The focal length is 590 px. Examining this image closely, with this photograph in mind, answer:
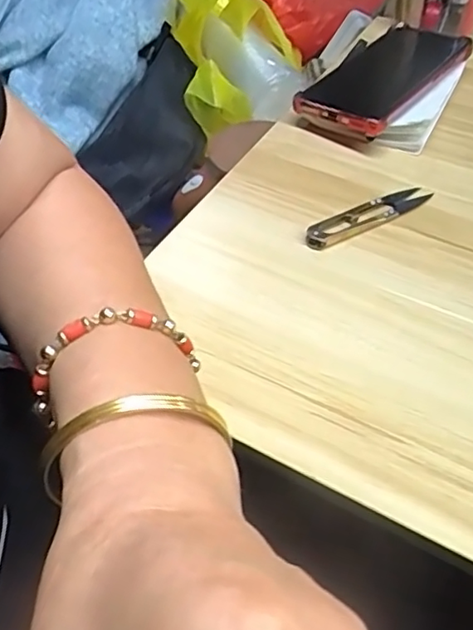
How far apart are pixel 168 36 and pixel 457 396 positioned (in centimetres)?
51.8

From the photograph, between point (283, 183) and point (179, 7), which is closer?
point (283, 183)

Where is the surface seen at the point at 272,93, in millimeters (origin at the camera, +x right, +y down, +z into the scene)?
(37, -228, 618)

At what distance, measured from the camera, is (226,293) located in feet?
1.216

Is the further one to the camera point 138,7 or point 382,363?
point 138,7

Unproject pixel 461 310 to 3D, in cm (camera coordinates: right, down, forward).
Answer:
(13.6, -0.3, 35.9)

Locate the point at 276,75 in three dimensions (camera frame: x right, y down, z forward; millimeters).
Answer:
(41, -241, 606)

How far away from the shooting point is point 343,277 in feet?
1.241

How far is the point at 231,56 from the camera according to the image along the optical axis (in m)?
0.654

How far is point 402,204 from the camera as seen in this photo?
418 millimetres

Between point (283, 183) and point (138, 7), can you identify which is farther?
point (138, 7)

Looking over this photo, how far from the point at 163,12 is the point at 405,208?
41.9 centimetres

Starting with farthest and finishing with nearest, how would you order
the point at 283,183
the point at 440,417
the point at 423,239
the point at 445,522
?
the point at 283,183 → the point at 423,239 → the point at 440,417 → the point at 445,522

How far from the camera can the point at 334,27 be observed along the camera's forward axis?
70.8 centimetres

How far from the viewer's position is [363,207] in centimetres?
41.5

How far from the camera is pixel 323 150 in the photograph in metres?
0.469

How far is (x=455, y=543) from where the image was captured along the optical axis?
0.270 meters

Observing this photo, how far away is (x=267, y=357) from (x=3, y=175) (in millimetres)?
168

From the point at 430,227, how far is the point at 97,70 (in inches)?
15.90

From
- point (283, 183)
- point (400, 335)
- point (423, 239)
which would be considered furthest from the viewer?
point (283, 183)

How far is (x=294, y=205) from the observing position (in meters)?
0.427

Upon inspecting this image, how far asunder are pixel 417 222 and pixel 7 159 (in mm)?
272

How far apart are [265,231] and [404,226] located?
0.096 metres
